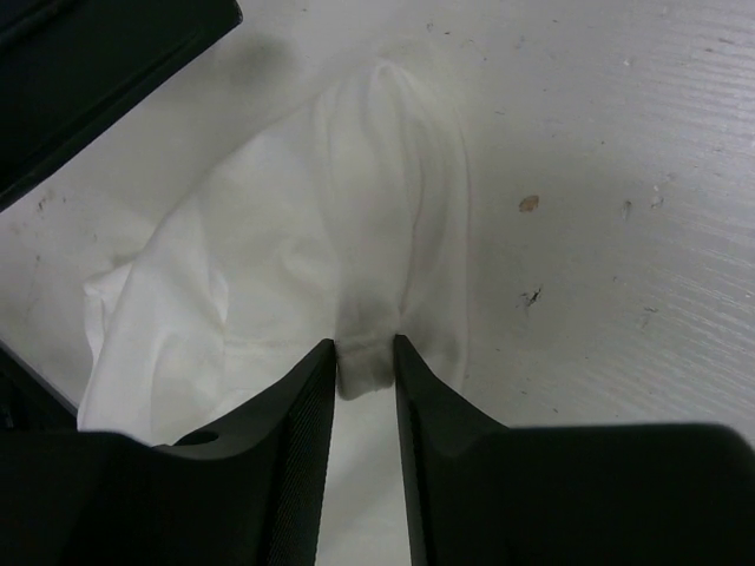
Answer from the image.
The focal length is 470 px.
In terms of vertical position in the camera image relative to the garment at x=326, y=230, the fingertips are further down.
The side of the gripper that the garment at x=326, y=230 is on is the left.
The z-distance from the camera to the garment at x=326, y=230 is 15.6 cm.
